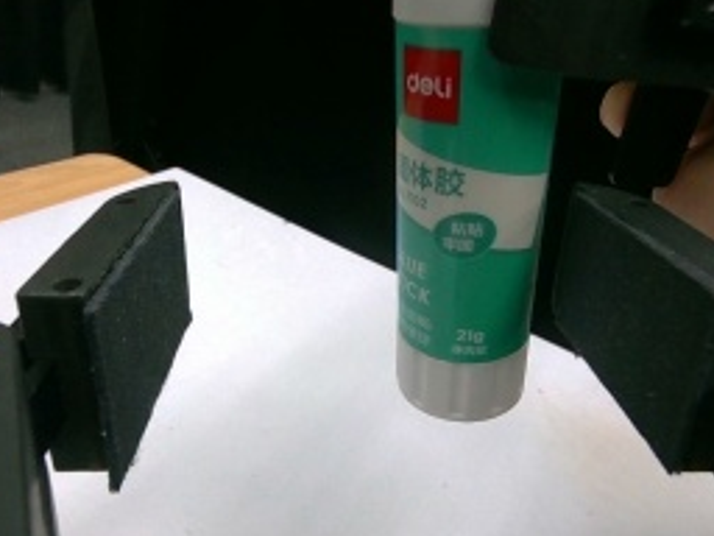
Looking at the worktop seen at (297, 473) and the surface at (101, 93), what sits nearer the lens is the worktop seen at (297, 473).
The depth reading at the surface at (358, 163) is 110.3 cm.
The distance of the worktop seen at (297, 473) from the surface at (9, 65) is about 245.9 cm.
